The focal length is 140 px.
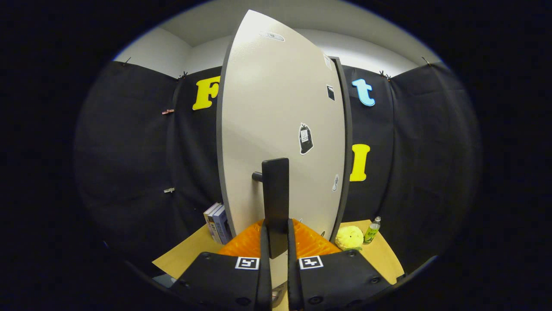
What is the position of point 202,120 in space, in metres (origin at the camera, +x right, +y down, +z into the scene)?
(-0.565, -0.346, 0.899)

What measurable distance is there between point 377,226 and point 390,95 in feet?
3.67

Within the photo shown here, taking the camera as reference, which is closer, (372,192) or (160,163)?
(160,163)

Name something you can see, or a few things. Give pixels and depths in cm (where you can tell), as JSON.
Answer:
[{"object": "tan tabletop", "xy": [181, 257]}, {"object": "pale flat cabinet door", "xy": [276, 121]}, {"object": "yellow plush toy", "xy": [349, 237], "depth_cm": 55.5}, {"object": "green bottle", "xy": [371, 230], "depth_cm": 52.7}]

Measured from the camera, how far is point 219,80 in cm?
86.0

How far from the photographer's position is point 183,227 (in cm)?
89.4

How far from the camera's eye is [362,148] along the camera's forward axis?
0.90 metres

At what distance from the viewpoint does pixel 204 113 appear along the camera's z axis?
0.89 meters

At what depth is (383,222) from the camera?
2.874ft

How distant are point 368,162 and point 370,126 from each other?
31.0 cm

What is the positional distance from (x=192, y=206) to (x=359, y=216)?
1.41 metres

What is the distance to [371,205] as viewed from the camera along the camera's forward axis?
96.3cm

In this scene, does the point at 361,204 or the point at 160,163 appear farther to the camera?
the point at 361,204

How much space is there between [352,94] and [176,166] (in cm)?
148.2

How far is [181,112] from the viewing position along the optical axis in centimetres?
87.2

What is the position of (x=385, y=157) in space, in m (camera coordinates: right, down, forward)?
(0.828, -0.029, 0.880)

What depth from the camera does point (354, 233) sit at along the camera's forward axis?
1.884ft
